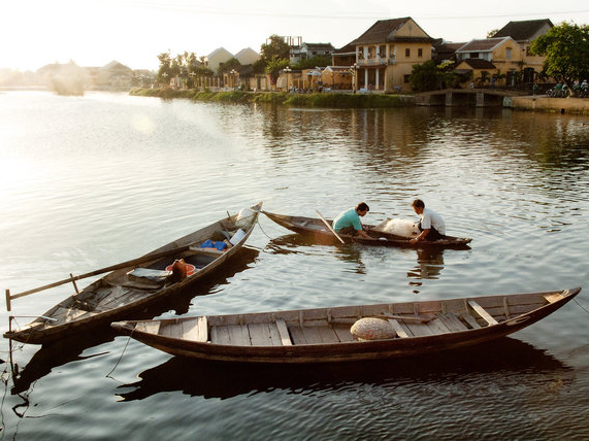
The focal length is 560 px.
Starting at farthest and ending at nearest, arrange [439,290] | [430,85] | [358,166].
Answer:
[430,85] > [358,166] > [439,290]

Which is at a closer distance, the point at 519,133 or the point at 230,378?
the point at 230,378

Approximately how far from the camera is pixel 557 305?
10.7m

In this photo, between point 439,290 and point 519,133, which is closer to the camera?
point 439,290

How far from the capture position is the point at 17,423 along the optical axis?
9.29 meters

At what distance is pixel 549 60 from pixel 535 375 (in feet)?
175

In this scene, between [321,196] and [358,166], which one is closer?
[321,196]

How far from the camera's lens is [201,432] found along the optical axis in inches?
351

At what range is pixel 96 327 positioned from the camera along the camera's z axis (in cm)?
1200

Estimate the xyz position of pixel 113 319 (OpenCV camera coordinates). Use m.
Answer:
(-3.90, 2.15, 12.00)

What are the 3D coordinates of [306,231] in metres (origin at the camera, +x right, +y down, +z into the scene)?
(0.41, 0.36, 18.41)

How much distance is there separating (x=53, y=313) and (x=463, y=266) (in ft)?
34.7

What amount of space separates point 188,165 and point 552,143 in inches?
943

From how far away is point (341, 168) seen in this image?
31070mm

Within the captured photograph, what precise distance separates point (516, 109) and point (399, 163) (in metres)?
34.4

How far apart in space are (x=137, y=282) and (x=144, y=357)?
255 centimetres

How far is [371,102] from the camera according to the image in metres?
66.5

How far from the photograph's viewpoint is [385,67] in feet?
234

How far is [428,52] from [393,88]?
712 cm

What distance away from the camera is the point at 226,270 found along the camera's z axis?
1608 centimetres

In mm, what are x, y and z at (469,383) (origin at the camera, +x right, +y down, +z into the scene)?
(3151, 2939, 10035)

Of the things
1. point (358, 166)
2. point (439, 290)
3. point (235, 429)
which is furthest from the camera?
point (358, 166)

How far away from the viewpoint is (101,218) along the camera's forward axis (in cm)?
2131
